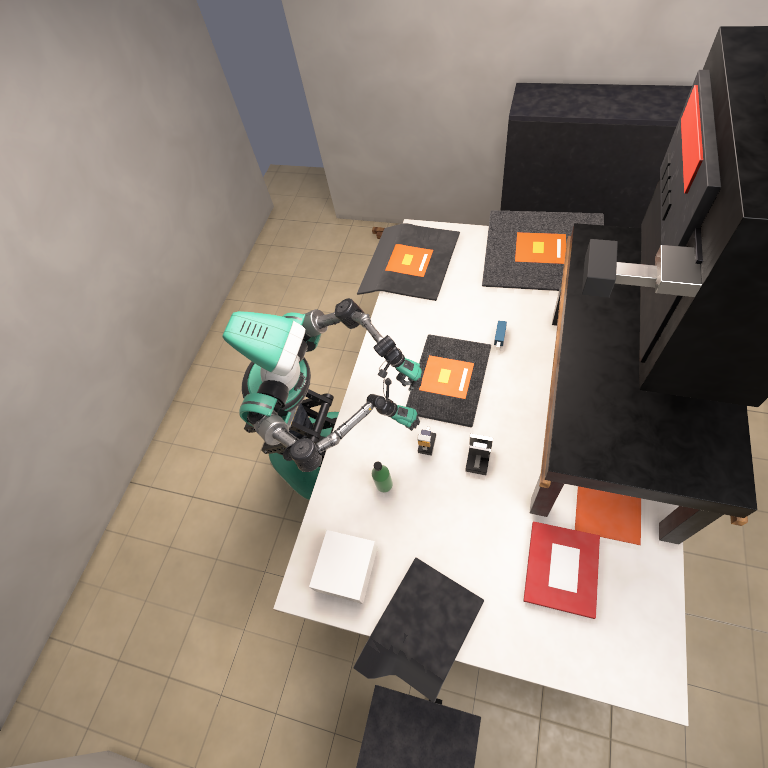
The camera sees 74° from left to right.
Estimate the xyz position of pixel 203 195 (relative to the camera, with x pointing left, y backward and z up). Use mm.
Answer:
(1221, -3437, 1275)

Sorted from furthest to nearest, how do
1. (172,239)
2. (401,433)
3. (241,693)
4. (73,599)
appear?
(172,239) > (73,599) > (241,693) > (401,433)

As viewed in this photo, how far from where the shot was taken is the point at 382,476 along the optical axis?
2031mm

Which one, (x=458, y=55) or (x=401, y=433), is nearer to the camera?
(x=401, y=433)

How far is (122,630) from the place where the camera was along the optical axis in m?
2.725

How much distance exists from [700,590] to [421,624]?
1.547 metres

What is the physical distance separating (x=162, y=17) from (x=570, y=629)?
3.641 metres

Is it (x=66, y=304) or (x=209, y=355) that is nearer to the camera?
(x=66, y=304)

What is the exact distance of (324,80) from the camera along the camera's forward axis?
10.581ft

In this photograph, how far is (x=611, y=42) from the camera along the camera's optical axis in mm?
2653

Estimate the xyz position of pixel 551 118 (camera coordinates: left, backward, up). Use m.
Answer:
(-0.906, -2.747, 1.435)

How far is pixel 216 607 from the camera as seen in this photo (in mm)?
2727

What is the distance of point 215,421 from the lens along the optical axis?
3335mm

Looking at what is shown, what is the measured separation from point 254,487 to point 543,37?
2983mm

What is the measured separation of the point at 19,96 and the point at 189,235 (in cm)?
126.1

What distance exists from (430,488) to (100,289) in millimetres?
2041

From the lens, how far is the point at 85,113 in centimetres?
246.6

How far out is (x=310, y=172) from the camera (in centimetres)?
457.5

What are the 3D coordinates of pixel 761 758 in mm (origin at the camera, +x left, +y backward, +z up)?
(-1591, -2142, -1579)

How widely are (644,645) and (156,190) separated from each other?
3.289 meters

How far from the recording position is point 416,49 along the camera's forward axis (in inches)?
115.22

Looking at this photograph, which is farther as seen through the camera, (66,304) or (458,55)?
(458,55)

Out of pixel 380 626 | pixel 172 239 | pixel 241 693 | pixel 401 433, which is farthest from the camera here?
pixel 172 239
